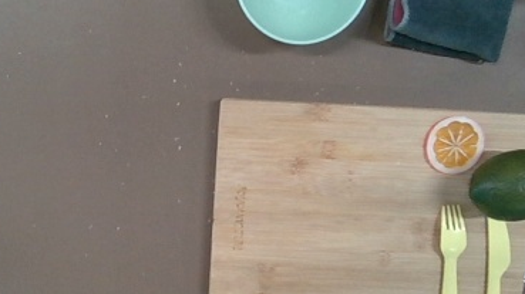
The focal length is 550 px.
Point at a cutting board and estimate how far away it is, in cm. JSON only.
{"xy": [330, 195], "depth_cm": 55.6}
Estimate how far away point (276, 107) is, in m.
0.540
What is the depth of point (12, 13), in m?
0.544
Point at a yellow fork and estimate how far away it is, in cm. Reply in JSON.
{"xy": [454, 240], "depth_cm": 55.0}
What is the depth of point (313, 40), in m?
0.488
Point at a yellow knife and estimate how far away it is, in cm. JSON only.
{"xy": [498, 233], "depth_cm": 55.3}
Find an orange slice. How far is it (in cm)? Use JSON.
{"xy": [454, 145], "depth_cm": 53.8}
